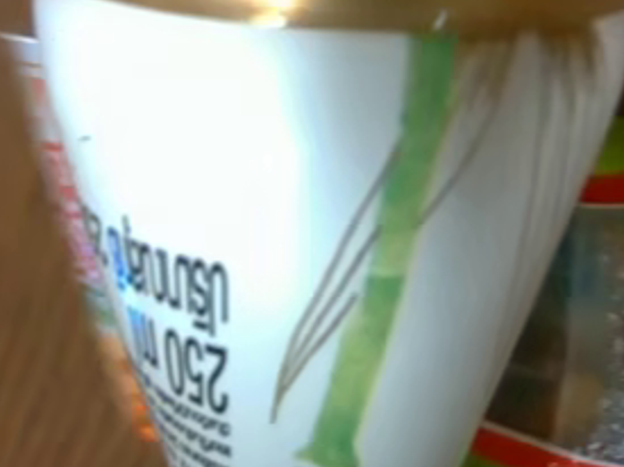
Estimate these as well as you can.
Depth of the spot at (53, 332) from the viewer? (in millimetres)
283
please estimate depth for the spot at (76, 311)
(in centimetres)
27.7
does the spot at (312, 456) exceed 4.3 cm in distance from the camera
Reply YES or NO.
YES
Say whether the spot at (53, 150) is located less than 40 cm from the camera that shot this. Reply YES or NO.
YES
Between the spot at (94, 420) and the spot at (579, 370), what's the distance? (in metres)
0.188
